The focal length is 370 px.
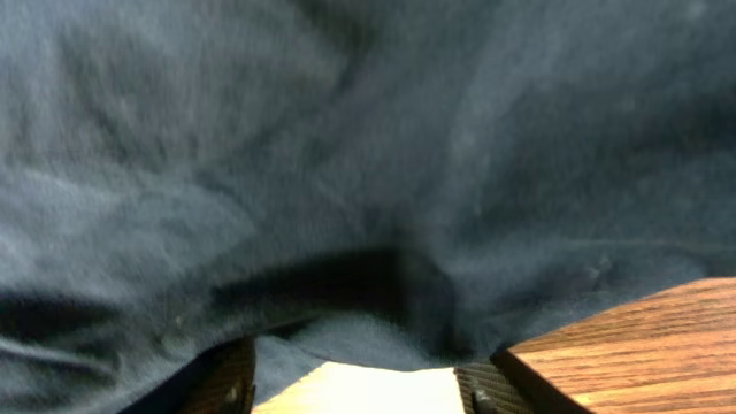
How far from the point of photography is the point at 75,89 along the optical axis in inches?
2.90

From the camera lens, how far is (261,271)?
0.09m

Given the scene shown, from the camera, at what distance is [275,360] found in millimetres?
104

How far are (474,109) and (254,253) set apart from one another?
56 millimetres

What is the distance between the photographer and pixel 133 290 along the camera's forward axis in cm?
9.4

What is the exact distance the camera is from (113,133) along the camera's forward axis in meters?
0.08

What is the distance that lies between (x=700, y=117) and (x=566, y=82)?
0.073ft

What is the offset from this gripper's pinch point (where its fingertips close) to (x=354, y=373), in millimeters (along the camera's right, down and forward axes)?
(-3, 15, 15)

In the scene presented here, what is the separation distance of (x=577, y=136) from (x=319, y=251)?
0.06m

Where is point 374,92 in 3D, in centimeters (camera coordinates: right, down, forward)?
(0.2, -2.1, 7.0)

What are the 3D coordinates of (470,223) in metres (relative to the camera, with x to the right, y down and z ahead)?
(0.022, 0.004, 0.076)

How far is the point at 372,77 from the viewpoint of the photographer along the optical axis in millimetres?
69

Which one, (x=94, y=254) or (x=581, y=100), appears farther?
(x=94, y=254)

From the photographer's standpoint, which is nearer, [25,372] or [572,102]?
[572,102]

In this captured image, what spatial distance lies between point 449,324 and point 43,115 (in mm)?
98

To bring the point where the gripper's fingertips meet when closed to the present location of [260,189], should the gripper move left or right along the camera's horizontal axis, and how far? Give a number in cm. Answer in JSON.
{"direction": "left", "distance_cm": 2.2}

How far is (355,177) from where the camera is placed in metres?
0.08

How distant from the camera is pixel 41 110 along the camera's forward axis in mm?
76

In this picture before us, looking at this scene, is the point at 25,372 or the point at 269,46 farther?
the point at 25,372

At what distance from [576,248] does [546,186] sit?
15 millimetres

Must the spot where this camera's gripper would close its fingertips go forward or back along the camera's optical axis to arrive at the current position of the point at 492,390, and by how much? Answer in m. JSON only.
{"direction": "back", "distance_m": 0.022}

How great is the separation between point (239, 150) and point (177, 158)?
0.045ft

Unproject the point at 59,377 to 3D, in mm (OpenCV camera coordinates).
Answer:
(-90, 51, 109)

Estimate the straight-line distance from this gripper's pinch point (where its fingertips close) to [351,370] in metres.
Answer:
0.02

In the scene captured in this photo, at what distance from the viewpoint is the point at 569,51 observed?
62 millimetres
